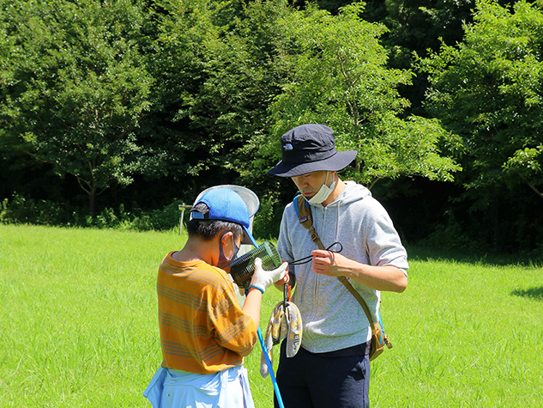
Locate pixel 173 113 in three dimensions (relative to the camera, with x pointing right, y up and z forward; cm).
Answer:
(-416, 383, 2144)

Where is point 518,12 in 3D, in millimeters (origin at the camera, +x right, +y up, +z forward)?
(6195, 4797, 12664)

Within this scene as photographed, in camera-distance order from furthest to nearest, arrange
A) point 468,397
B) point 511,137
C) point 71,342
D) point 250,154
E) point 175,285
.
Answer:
point 250,154, point 511,137, point 71,342, point 468,397, point 175,285

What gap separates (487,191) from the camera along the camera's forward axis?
14.6 m

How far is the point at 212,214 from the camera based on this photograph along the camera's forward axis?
1.94 metres

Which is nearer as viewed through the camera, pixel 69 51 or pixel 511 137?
pixel 511 137

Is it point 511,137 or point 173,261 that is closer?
point 173,261

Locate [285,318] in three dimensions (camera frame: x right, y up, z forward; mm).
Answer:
(56, -463, 2049)

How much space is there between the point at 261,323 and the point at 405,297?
2.78m

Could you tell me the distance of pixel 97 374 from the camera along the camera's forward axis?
4305mm

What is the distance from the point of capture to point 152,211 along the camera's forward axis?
69.9 feet

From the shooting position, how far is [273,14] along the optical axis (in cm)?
2003

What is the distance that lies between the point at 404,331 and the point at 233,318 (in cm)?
431

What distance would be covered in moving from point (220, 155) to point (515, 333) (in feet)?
53.3

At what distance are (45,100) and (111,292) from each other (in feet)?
49.8

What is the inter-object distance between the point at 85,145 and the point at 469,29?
1472 centimetres

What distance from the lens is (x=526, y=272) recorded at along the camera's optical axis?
10.6 metres

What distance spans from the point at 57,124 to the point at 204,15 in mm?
7508

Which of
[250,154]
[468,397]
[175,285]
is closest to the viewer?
[175,285]

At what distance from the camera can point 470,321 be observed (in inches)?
246

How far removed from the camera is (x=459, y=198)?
15.3 m

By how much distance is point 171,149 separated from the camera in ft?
69.0

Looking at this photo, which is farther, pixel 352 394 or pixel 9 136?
pixel 9 136
